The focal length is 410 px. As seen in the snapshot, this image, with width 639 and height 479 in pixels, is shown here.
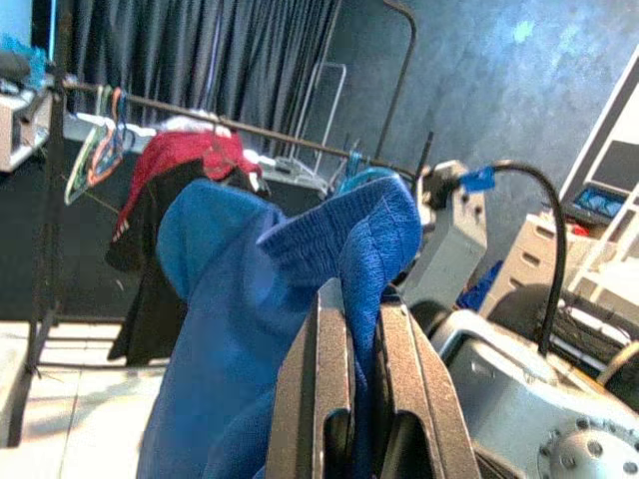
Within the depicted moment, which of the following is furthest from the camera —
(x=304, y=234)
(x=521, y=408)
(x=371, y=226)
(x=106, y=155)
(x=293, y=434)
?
(x=106, y=155)

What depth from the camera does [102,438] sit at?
3.299 feet

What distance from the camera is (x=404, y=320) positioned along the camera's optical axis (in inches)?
3.17

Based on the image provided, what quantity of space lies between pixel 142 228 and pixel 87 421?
1.750 feet

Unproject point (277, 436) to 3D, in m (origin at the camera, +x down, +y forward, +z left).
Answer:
(0.032, 0.065, 0.007)

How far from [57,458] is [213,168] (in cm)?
77.0

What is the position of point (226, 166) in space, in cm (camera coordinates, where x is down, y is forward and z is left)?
(-19.2, 108.2, 25.4)

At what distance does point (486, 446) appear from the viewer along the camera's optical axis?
0.21 metres

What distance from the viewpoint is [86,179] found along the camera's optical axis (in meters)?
0.84

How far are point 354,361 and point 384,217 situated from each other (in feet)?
0.12

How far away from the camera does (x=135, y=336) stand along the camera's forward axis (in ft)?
3.33

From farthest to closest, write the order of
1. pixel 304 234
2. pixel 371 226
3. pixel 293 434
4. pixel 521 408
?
pixel 521 408, pixel 304 234, pixel 371 226, pixel 293 434

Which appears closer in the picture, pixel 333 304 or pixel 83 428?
pixel 333 304

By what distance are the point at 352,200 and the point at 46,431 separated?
3.824 feet

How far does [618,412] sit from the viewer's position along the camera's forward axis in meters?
0.20

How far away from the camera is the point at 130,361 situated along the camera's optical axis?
103.8 centimetres

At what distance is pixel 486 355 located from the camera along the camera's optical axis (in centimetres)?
22.0

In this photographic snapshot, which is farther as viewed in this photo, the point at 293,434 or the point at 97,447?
the point at 97,447

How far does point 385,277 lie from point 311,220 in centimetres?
6.4

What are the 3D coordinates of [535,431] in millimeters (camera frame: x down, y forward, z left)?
(97, 202, -108)

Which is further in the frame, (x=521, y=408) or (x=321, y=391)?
(x=521, y=408)

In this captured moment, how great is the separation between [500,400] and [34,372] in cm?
114.5

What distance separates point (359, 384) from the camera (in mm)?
75
